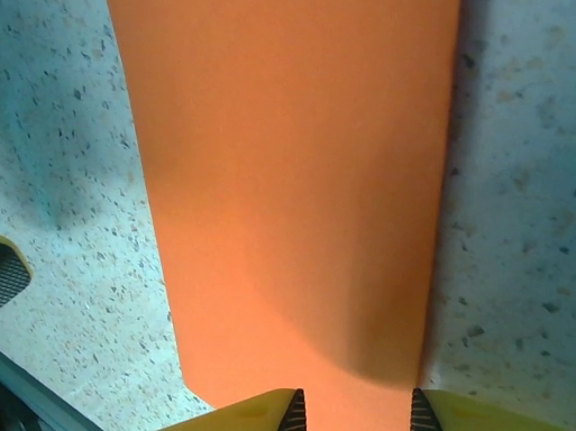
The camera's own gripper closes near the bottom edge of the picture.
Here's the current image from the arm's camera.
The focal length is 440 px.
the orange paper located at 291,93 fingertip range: 2.6 inches.
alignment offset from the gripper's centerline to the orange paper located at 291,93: 0.5 inches to the left, 2.4 inches up.
